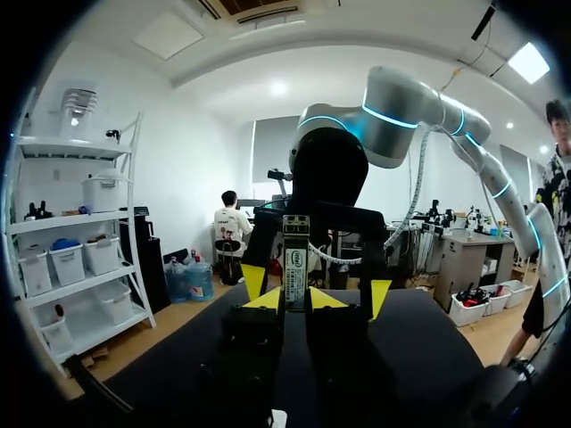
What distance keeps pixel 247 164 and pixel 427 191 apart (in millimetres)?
3157

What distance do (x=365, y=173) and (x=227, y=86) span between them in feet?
8.444

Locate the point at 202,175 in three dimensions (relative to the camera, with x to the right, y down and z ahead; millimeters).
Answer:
(-1331, -619, 2437)

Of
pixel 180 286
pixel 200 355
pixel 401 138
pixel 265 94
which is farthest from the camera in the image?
pixel 265 94

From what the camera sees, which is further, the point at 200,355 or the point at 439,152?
the point at 439,152

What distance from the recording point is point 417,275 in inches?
85.20

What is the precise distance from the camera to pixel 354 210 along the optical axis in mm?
183

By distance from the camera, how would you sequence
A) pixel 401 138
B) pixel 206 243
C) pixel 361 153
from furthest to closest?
1. pixel 206 243
2. pixel 401 138
3. pixel 361 153

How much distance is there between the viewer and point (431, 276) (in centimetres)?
208.3

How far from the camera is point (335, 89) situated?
2028mm

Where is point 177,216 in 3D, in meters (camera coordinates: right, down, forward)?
(-1.471, -0.022, 2.055)

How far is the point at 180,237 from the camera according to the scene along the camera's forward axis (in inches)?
82.77

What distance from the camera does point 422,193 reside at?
2.509 m

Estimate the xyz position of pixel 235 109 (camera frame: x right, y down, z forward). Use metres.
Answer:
(-0.931, -1.743, 2.540)

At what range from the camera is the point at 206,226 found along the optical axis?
8.476ft

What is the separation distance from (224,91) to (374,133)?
8.428 ft

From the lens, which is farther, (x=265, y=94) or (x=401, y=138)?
(x=265, y=94)

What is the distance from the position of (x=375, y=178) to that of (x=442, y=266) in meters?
1.699

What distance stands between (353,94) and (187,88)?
2.245 m

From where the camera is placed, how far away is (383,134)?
23.9 centimetres

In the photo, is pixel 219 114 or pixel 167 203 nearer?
pixel 167 203

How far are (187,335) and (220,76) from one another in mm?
2427

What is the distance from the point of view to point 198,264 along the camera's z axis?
5.709 feet
